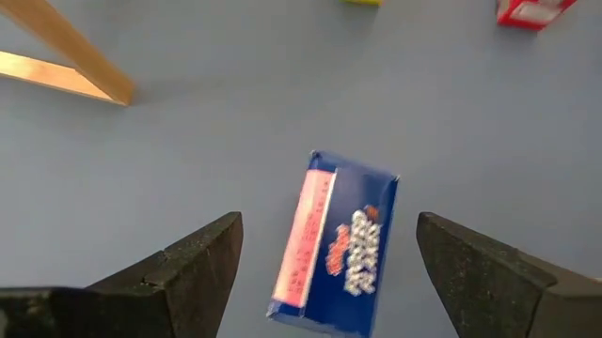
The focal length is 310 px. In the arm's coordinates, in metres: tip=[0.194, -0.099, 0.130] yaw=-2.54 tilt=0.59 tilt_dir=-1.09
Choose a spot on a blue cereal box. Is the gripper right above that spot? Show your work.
Blue cereal box: at (336, 238)
Going straight down, the gripper lands at: (324, 227)
Gap right in the picture ≈ 0.005 m
Gap up in the picture ≈ -0.005 m
Picture right, in the arm's axes = (cos(yaw), sin(yaw)) = (cos(-2.54), sin(-2.54)) = (-0.824, -0.566)
Picture up, in the arm's axes = (-sin(yaw), cos(yaw)) = (0.566, -0.824)
Move = gap right × picture right + gap up × picture up = 0.005 × (-0.824, -0.566) + (-0.005) × (0.566, -0.824) = (-0.007, 0.001) m
Target = tip + move = (0.194, -0.099) + (-0.007, 0.001) = (0.187, -0.098) m
Distance to move = √((-0.007)² + 0.001²) = 0.007 m
Lined up (within 0.02 m)? 0.007 < 0.02, so yes
